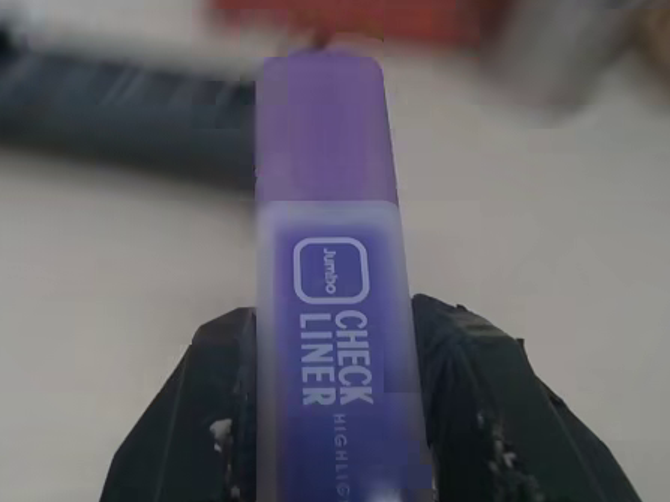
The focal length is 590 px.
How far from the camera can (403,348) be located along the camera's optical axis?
8.6 centimetres

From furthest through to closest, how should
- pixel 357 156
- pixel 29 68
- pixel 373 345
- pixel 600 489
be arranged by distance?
pixel 29 68
pixel 357 156
pixel 373 345
pixel 600 489

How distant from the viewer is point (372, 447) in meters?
0.078

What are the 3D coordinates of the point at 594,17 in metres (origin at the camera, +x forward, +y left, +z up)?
(0.341, -0.142, 0.129)

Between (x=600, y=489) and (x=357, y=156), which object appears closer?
(x=600, y=489)

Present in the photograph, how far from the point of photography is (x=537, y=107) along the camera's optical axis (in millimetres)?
375

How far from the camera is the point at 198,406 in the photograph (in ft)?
0.223

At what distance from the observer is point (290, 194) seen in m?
0.101

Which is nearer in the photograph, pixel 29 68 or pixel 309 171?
pixel 309 171

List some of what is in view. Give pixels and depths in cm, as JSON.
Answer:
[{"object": "purple marker", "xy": [330, 303], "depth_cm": 8.9}]

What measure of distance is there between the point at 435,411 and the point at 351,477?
15 mm

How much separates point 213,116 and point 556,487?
229 millimetres

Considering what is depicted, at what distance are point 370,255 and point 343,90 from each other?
0.120 feet

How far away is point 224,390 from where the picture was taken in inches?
2.78

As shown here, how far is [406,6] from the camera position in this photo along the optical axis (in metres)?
0.370

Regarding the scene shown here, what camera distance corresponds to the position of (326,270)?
0.092 meters

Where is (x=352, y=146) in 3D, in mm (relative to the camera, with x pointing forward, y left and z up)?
(106, -3, 19)

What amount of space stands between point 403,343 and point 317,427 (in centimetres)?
1.8
